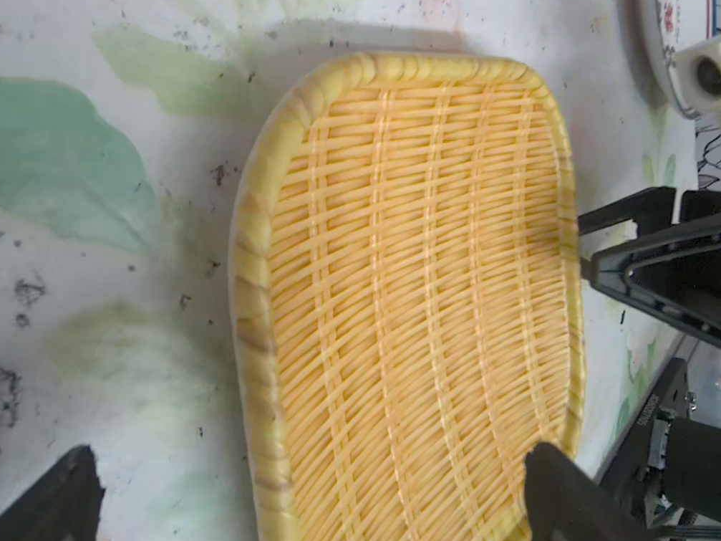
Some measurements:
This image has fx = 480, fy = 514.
Tell the distance of the fingers tips to the yellow woven plate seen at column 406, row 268. Round it. Write numbers in words.
Four inches.
